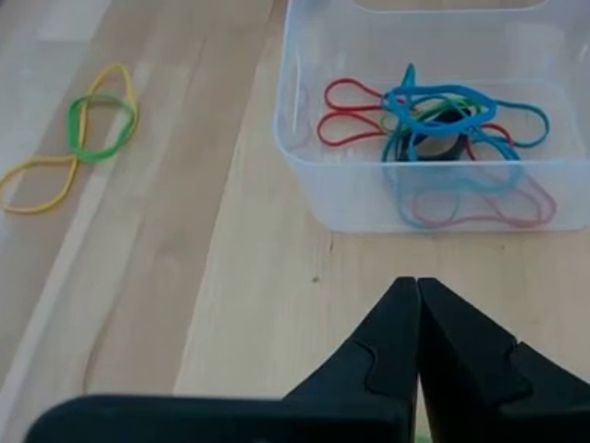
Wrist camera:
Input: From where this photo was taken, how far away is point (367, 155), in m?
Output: Roughly 0.315m.
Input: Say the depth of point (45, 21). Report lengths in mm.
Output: It's 429mm away.
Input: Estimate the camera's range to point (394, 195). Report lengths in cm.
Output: 24.7cm or so.
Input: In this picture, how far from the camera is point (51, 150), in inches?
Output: Roughly 14.1in.
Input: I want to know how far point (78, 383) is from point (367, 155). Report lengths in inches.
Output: Close to 8.3in.
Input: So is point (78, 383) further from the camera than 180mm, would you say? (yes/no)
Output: yes
